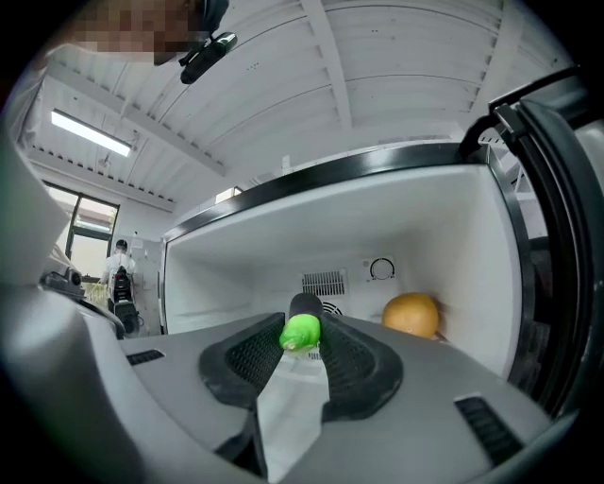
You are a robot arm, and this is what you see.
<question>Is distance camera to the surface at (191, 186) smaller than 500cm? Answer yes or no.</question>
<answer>yes</answer>
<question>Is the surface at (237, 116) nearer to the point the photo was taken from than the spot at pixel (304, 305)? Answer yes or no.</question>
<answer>no</answer>
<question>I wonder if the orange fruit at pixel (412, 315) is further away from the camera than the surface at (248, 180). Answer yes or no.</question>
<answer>no</answer>
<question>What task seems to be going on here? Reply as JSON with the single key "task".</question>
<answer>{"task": "using a gripper to handle an object at an open white-lined compartment"}</answer>
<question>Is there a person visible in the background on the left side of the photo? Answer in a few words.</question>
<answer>Yes, there is.</answer>
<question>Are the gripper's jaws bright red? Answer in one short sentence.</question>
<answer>No, the gripper's jaws are dark.</answer>
